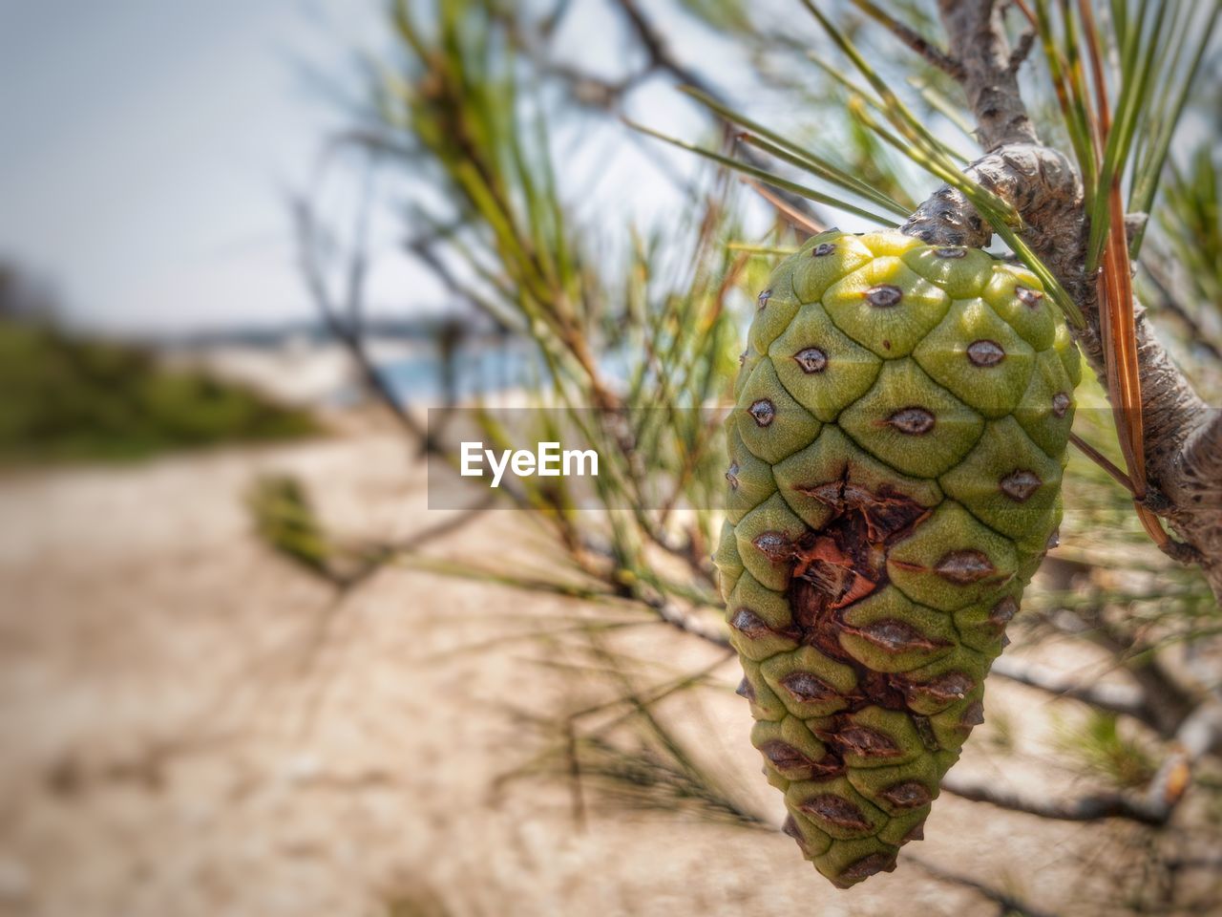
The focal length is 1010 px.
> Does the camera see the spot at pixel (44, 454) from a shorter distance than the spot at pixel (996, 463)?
No.
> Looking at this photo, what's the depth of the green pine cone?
Approx. 13.6 centimetres.
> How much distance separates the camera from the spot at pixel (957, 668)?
Approx. 14.0 centimetres.
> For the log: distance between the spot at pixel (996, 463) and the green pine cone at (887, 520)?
Approx. 1.6 centimetres.
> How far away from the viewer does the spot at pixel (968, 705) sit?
Approx. 14.4 centimetres.
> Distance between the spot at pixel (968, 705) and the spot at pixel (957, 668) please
Approx. 0.9 centimetres.
